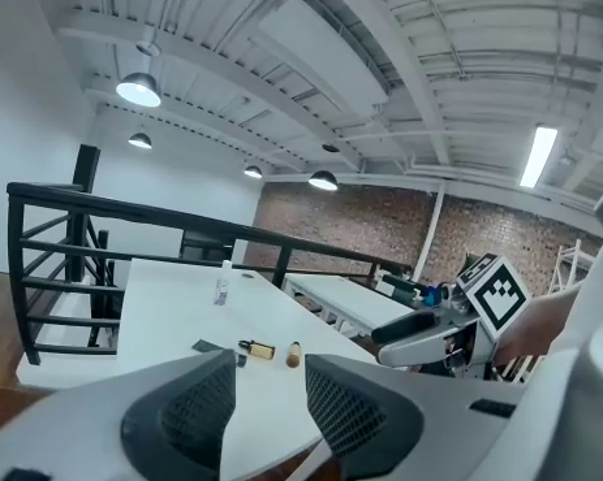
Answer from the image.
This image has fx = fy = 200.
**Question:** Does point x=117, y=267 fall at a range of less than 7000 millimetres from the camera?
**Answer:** Yes

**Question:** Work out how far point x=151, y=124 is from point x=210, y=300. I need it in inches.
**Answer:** About 237.4 inches, straight-line.

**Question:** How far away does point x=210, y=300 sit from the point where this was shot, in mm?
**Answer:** Estimated at 557 millimetres.

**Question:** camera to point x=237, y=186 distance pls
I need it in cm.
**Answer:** It's about 617.5 centimetres away.

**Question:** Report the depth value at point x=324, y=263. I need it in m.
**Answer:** I'd say 4.892 metres.

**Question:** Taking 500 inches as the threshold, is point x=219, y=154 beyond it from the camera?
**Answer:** No

